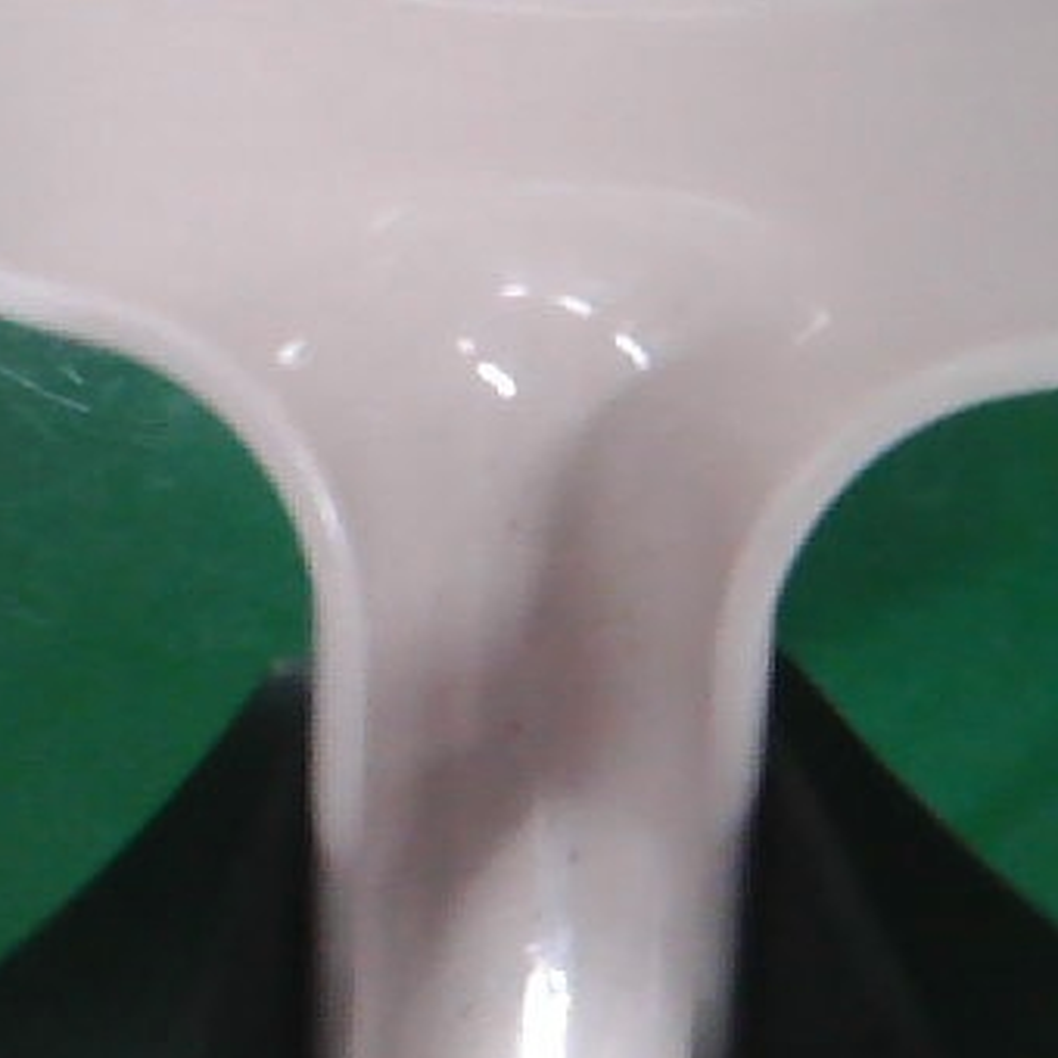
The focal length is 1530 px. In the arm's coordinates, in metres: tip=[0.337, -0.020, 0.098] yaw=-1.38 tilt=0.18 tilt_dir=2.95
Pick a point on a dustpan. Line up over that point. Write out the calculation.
Dustpan: at (567, 104)
Where the gripper would land: (521, 760)
Error right in the image ≈ 0.001 m
Error up in the image ≈ 0.036 m
Image right, in the arm's axes = (cos(yaw), sin(yaw)) = (cos(-1.38), sin(-1.38)) = (0.190, -0.982)
Image up, in the arm's axes = (-sin(yaw), cos(yaw)) = (0.982, 0.190)
Move = error right · image right + error up · image up = 0.001 · (0.190, -0.982) + 0.036 · (0.982, 0.190) = (0.036, 0.006) m
Goal = tip + move = (0.337, -0.020) + (0.036, 0.006) = (0.373, -0.014) m
Distance to move = √(0.036² + 0.006²) = 0.036 m
Lined up before the move (within 0.02 m)? 0.036 ≥ 0.02, so no
